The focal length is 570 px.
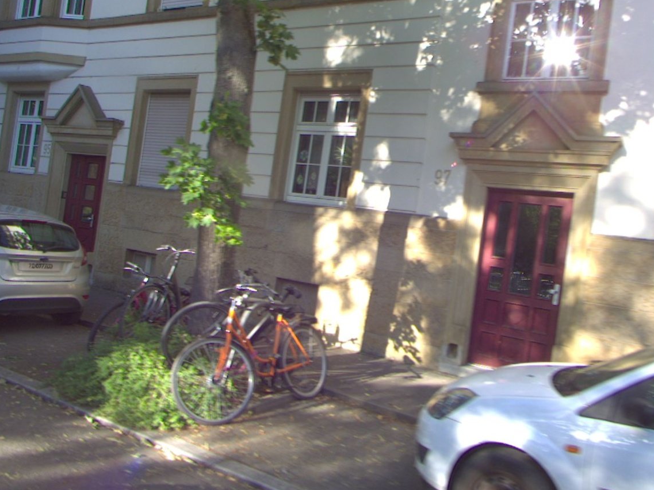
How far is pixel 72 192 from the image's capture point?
479 inches

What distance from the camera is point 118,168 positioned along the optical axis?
11039mm

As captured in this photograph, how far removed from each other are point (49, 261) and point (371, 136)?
4415 mm

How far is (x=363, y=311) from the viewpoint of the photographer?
26.0ft

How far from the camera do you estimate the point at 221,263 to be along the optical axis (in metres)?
5.68

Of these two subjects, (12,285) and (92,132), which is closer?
(12,285)

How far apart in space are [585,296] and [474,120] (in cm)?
255

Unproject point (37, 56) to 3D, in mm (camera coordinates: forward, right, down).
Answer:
(12055, -5860, -3702)

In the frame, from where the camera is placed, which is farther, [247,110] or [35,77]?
[35,77]

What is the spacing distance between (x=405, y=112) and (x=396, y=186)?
999mm

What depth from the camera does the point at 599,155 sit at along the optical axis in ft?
20.6

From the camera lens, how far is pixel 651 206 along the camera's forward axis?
243 inches

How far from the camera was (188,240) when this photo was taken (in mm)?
9829

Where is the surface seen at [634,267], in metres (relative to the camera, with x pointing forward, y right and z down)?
(6.11, 3.45, 0.24)

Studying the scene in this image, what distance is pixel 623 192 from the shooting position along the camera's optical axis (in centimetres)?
632

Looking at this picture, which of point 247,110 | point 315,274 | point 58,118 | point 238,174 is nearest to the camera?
point 238,174

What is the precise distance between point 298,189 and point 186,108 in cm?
258

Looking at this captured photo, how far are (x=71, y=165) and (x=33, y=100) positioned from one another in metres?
2.11

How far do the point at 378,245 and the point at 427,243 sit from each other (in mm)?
749

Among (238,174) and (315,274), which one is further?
(315,274)

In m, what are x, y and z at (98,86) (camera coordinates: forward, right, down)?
(11.50, -4.45, -2.99)

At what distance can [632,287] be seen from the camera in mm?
6102

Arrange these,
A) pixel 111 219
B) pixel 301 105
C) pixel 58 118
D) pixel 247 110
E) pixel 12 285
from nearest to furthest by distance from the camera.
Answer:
pixel 247 110 < pixel 12 285 < pixel 301 105 < pixel 111 219 < pixel 58 118
